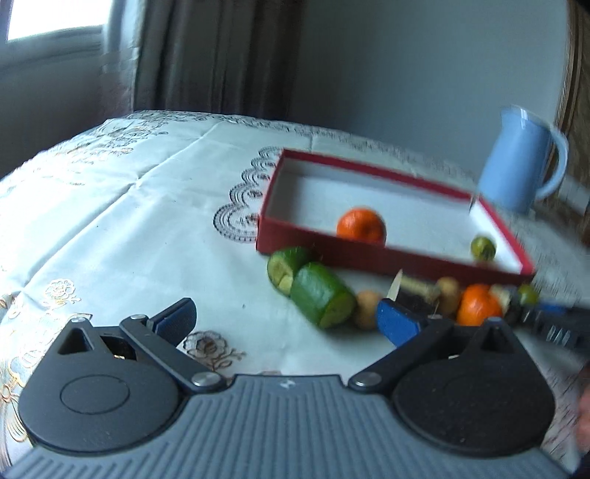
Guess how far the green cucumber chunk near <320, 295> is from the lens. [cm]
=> 16.3 cm.
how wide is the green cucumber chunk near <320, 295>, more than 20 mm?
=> Yep.
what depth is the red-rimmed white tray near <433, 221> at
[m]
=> 0.330 m.
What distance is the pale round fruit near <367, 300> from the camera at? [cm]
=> 17.3 cm.
